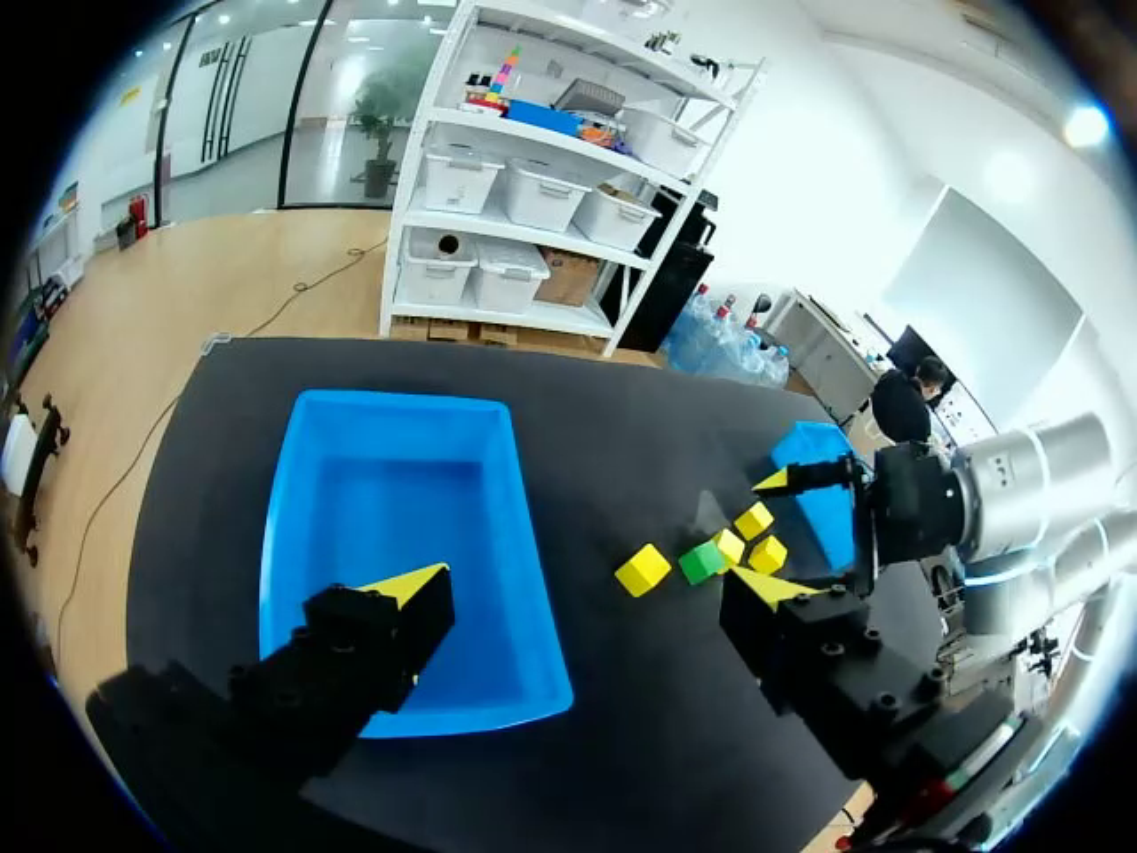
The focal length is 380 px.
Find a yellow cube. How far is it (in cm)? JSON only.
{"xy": [645, 569], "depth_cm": 29.2}
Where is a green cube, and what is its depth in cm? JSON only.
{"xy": [704, 558], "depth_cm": 32.6}
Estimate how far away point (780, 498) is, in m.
0.485
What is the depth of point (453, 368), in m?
0.393
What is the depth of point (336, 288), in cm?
141.2
